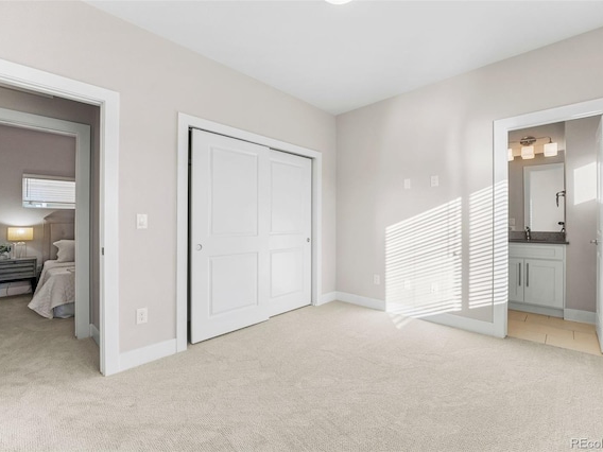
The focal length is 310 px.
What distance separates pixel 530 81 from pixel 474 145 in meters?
0.69

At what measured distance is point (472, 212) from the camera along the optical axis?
3193 mm

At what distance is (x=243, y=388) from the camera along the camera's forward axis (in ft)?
6.78

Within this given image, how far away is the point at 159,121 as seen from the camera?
257cm

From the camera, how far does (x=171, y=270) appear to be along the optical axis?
2663 mm

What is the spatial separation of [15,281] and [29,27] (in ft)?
14.4

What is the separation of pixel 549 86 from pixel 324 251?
115 inches

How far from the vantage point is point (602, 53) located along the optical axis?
8.15ft

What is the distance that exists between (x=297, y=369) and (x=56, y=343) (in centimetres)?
234

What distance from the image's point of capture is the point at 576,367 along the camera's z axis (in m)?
2.37

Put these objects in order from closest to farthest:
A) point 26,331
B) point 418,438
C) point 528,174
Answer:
point 418,438
point 26,331
point 528,174

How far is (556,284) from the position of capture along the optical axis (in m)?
3.71

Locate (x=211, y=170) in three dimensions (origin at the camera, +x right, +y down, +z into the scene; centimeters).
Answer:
(-87, -54, 297)

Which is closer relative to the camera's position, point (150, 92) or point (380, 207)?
point (150, 92)

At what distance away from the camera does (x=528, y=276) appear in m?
3.93

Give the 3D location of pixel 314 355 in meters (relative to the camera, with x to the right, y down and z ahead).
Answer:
(0.11, 1.10, 2.61)

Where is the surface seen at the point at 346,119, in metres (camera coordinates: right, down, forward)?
(0.64, -1.51, 4.35)

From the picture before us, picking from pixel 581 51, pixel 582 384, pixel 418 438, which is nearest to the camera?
pixel 418 438

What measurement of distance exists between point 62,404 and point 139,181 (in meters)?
1.57

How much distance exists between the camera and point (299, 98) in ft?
12.7

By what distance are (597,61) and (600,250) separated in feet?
5.23

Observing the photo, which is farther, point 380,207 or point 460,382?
point 380,207

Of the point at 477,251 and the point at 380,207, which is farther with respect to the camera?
the point at 380,207
